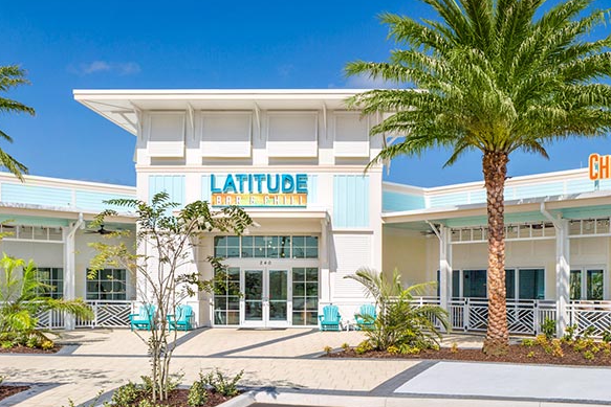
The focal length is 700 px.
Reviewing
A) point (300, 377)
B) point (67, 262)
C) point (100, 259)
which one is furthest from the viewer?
point (67, 262)

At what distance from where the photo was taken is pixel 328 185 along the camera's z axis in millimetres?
22726

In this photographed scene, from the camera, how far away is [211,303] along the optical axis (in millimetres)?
23082

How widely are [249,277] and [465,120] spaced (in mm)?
10291

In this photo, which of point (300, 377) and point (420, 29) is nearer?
point (300, 377)

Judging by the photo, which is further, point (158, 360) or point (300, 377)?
point (300, 377)

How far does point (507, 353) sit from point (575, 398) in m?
4.76

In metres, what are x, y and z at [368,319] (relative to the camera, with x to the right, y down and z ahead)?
(1.48, 2.74, 16.70)

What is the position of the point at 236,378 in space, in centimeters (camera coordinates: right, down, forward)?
(-106, 267, 1073)

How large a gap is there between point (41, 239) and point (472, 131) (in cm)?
1461

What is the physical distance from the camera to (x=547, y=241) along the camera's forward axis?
75.6 feet

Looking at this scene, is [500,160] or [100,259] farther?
[500,160]

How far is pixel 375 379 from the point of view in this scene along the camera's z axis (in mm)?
12537

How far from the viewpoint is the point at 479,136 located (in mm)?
15996

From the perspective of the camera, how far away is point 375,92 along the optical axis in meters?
16.3

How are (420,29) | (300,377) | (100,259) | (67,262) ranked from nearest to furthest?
(100,259) < (300,377) < (420,29) < (67,262)

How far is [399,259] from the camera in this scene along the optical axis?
26964mm

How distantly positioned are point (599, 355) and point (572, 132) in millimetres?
4940

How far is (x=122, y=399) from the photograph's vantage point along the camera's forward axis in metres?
9.47

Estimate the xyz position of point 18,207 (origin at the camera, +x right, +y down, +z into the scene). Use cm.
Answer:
(-854, 13, 2055)

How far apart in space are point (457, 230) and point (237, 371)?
1197 cm

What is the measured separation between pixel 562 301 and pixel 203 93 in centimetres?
1195

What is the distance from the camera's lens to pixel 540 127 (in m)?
15.3
